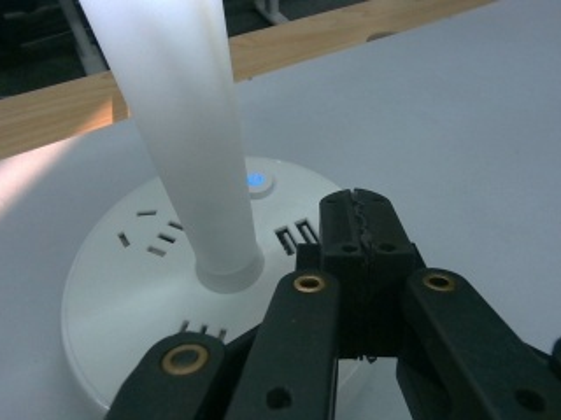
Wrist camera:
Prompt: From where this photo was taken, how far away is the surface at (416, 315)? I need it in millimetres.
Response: The camera is 65 millimetres from the surface at (416, 315).

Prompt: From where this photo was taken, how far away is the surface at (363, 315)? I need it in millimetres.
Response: The camera is 75 millimetres from the surface at (363, 315).

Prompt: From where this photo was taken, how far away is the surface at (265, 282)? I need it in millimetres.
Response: The camera is 136 millimetres from the surface at (265, 282).

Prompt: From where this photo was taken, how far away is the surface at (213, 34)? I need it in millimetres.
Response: The camera is 70 millimetres from the surface at (213, 34).

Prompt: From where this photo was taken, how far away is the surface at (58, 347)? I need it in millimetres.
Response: The camera is 157 millimetres from the surface at (58, 347).

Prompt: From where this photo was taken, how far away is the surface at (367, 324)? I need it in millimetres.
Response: The camera is 76 millimetres from the surface at (367, 324).

